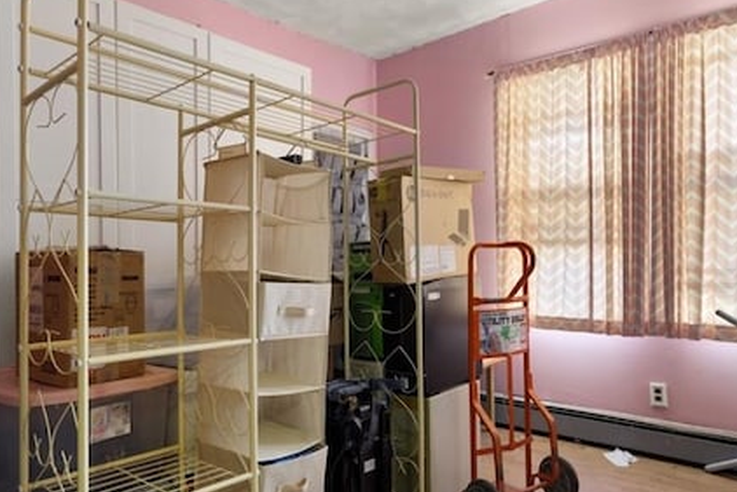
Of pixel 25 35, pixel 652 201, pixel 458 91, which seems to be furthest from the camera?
pixel 458 91

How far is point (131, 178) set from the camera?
2339 mm

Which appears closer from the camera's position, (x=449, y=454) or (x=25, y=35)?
(x=25, y=35)

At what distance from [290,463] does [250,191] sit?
2.65 ft

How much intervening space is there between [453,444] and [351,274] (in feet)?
2.94

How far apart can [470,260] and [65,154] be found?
5.33ft

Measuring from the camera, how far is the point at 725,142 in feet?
8.71

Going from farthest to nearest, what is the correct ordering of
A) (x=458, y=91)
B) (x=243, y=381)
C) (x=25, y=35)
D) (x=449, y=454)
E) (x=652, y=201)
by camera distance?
(x=458, y=91)
(x=652, y=201)
(x=449, y=454)
(x=243, y=381)
(x=25, y=35)

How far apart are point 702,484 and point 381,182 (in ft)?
6.80

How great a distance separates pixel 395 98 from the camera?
13.8ft

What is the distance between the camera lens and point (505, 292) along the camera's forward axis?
3.37 metres

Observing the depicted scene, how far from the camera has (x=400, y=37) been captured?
3.92 meters

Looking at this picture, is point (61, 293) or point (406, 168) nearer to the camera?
point (61, 293)

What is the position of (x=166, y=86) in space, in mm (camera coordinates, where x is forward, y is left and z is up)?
(2469, 882, 692)

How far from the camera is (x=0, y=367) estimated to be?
189 centimetres

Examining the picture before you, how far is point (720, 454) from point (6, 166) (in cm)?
335

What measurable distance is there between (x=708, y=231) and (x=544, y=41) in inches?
59.1

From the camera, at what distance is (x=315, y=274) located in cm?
180

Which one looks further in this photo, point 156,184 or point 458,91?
point 458,91

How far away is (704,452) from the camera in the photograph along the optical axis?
103 inches

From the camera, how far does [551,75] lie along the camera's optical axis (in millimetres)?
3271

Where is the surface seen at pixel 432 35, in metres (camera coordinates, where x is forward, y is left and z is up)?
(3.89, -0.45, 1.45)

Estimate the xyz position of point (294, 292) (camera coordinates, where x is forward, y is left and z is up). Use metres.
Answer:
(1.64, 0.22, -0.14)
